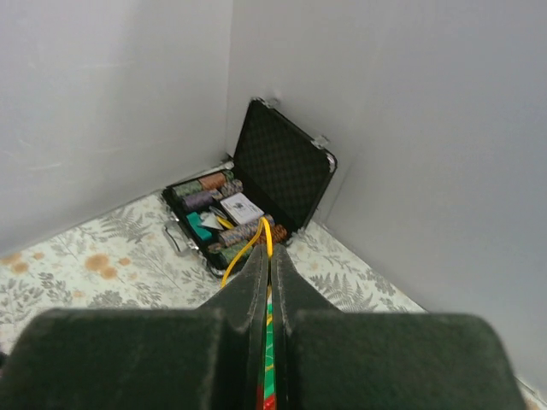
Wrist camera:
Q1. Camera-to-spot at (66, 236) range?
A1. Looks like 73.9 cm.

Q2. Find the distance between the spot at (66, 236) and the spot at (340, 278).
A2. I get 62.1 cm.

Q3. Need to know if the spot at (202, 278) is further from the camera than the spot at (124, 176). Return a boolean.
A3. False

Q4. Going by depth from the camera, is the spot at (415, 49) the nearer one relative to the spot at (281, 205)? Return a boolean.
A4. True

